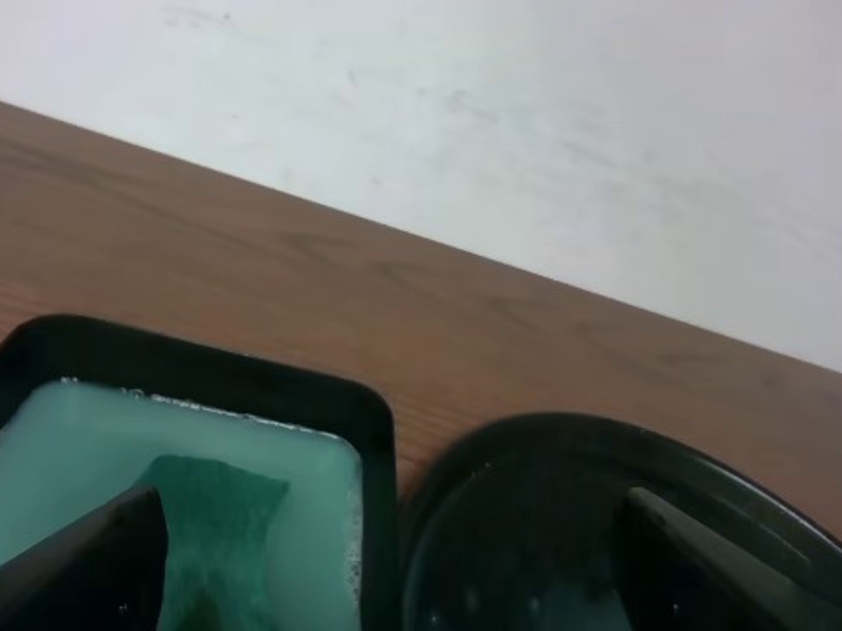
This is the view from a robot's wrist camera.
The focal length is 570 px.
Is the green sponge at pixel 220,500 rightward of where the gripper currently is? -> No
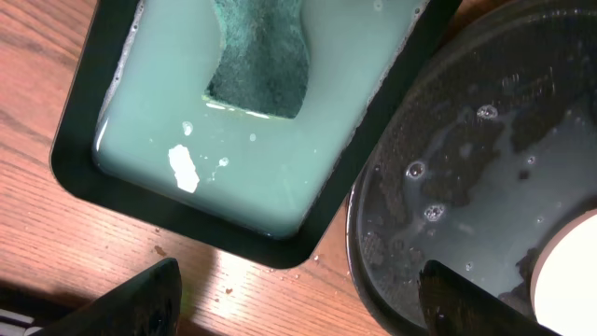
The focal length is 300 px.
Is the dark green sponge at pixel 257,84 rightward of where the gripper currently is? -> No
